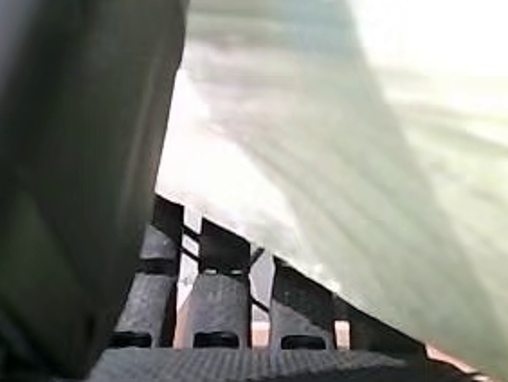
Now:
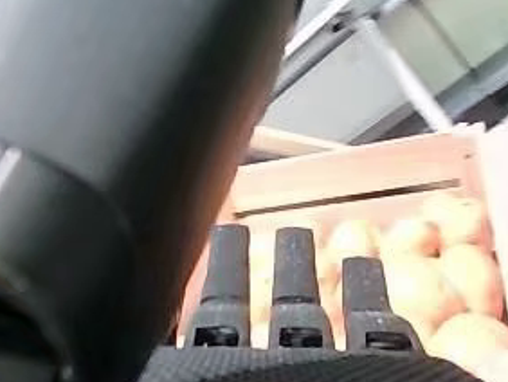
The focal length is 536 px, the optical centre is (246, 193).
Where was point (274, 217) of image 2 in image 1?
out of view
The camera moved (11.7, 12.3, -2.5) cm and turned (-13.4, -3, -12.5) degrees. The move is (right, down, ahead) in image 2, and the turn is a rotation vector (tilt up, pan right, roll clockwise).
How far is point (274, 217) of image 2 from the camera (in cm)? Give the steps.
In image 1: out of view, so can't triangulate
Depth by eye ≈ 75.2 cm
